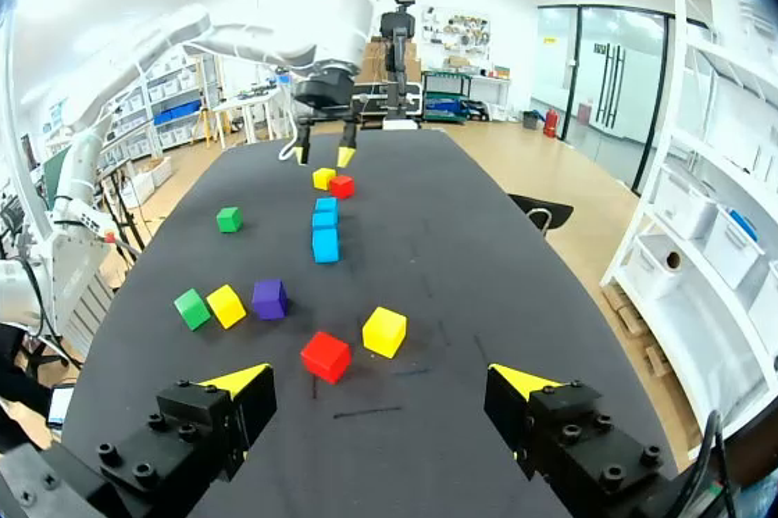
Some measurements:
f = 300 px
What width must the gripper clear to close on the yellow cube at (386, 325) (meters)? Probably around 0.036 meters.
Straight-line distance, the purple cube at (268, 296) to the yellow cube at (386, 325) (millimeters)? Estimated: 125 millimeters.
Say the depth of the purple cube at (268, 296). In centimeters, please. Its depth is about 28.2 centimeters.
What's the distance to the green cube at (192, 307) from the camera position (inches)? Close to 10.5 inches.
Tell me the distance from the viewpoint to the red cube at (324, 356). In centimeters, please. About 23.4 centimeters.
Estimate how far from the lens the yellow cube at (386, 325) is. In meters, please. About 0.259 meters.
